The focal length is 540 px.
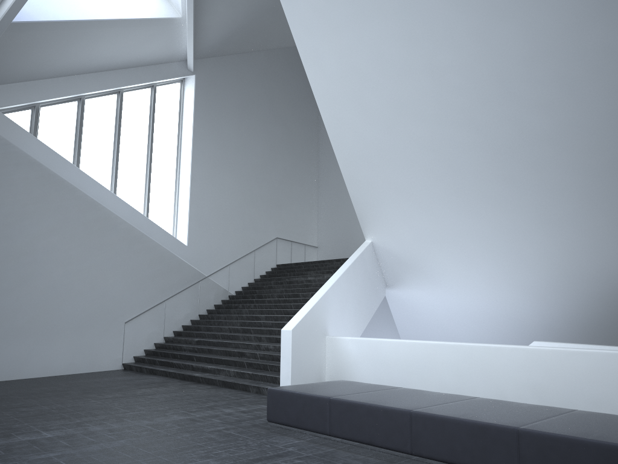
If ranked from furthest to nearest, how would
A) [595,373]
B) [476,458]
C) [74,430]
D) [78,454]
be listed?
[595,373], [74,430], [78,454], [476,458]

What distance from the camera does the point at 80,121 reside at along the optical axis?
14.7 meters

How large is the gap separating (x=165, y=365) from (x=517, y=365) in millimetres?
8916

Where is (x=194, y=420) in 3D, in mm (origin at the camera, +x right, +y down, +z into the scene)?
(-1665, 2731, 7749)

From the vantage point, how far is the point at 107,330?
14441 mm

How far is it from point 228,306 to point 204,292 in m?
0.96

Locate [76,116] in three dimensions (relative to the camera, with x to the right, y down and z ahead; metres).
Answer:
(-6.37, -3.16, 14.70)

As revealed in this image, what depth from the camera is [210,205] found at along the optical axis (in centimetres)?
1845

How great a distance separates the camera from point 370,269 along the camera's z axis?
1541cm

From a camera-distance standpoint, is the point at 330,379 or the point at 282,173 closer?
the point at 330,379

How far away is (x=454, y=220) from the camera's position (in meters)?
12.5

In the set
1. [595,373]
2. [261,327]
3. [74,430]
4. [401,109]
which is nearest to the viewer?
[74,430]

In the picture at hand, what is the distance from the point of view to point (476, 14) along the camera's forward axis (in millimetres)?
8349

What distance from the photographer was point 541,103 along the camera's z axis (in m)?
8.77

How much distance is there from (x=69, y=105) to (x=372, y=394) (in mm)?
12083

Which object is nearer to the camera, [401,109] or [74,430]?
[74,430]

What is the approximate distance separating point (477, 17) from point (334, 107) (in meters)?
4.38

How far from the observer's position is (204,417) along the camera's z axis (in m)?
7.98

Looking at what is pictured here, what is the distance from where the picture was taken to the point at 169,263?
16.6 m

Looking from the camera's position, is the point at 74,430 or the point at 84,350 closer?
the point at 74,430

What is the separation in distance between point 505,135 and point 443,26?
2276mm

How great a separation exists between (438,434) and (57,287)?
11.0 meters

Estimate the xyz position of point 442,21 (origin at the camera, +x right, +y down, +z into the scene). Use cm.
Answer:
(220, -347, 882)
